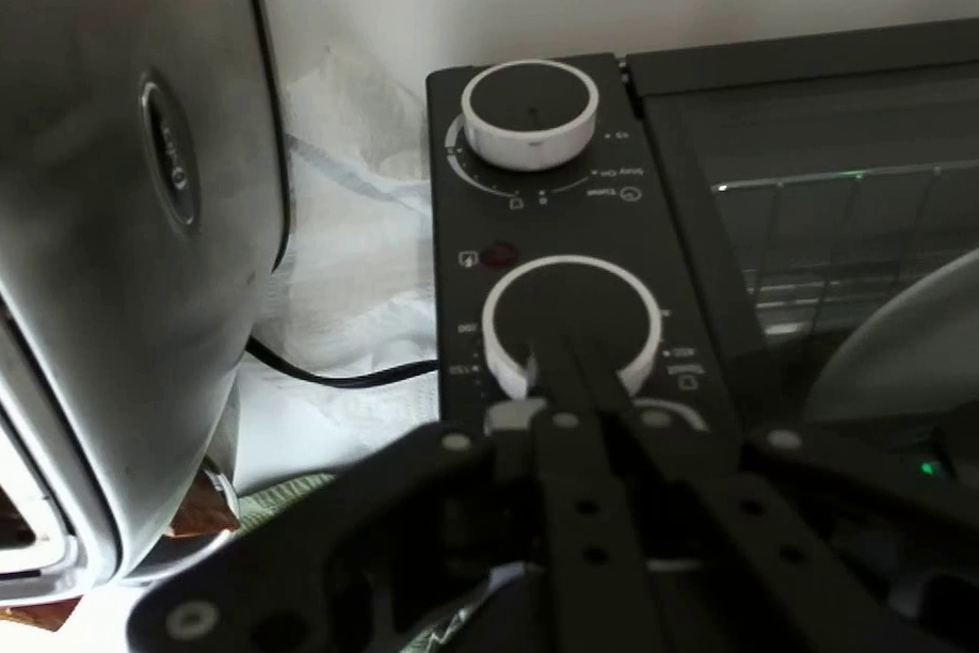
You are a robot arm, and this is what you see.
closer to camera (the silver toaster vs the top knob at (532, 98)) ... silver toaster
d(the silver toaster at (16, 192), the top knob at (532, 98)) (centimeters) ... 14.8
required jaw opening for the top knob at (532, 98) (centimeters) ... 3.9
